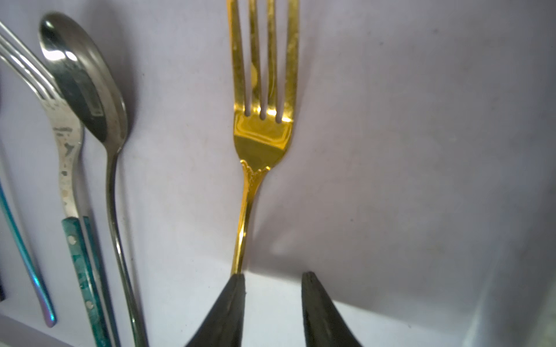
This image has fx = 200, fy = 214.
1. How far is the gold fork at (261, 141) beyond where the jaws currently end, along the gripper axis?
Estimated 1.8 centimeters.
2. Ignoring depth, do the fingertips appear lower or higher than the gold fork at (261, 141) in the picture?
In the picture, the fingertips appear lower than the gold fork at (261, 141).
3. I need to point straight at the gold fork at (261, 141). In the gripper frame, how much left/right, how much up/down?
Shift 0.6 centimeters to the left and 6.2 centimeters up.
